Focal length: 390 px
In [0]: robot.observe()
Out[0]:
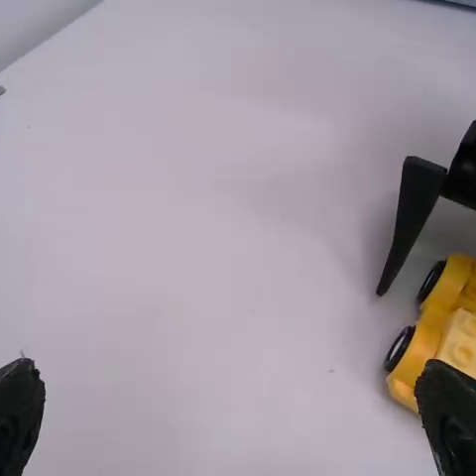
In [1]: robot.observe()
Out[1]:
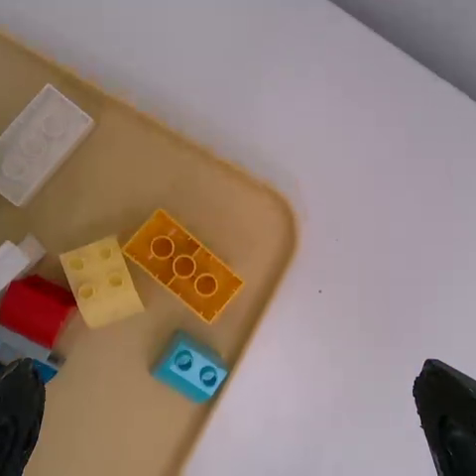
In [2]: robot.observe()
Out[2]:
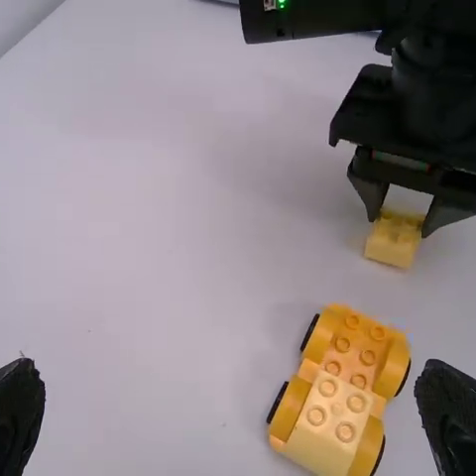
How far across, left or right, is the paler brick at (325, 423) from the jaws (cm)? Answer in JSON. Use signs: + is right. {"right_cm": 5.2}
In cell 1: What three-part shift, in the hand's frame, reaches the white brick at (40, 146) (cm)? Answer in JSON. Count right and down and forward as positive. {"right_cm": -10.5, "down_cm": -2.5, "forward_cm": 15.0}
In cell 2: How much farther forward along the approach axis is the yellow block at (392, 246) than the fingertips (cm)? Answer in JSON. {"value_cm": 16.9}
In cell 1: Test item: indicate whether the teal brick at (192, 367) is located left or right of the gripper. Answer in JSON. {"value": "left"}
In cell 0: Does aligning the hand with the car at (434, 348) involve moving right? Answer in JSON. {"value": true}
